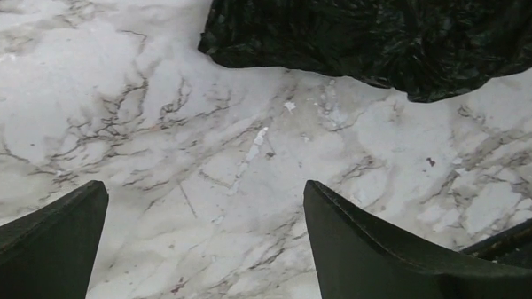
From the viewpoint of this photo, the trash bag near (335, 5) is 0.199 m away.
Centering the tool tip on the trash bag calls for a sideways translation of 0.067 m to the right.
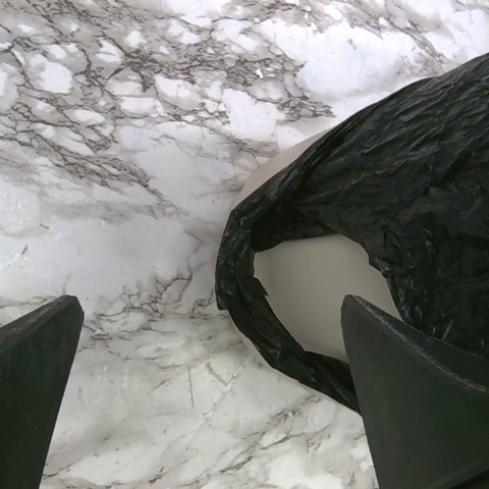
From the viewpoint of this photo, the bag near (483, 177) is 0.152 m away.
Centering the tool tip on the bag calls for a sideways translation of 0.095 m to the right.
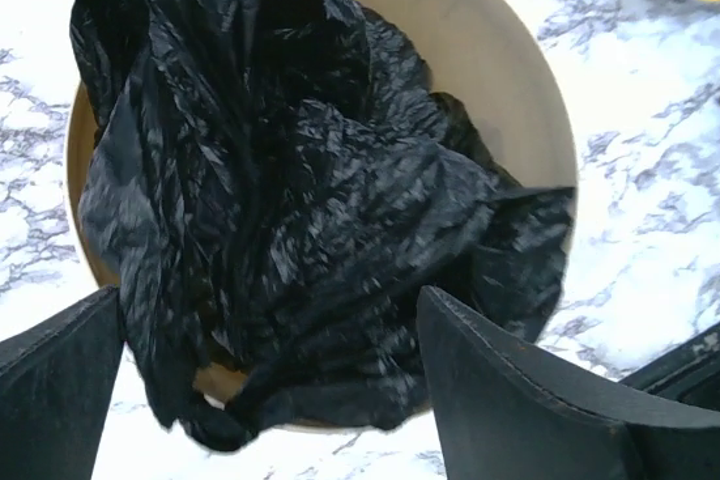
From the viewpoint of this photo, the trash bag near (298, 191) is 0.199 m away.
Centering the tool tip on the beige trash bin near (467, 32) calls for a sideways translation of 0.097 m to the right.
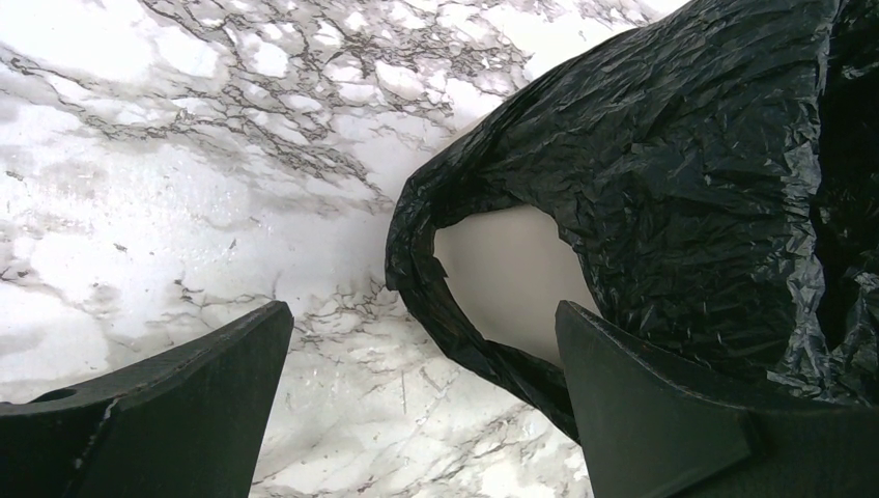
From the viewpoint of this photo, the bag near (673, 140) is 0.126 m away.
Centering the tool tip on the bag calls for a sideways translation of 0.072 m to the right.
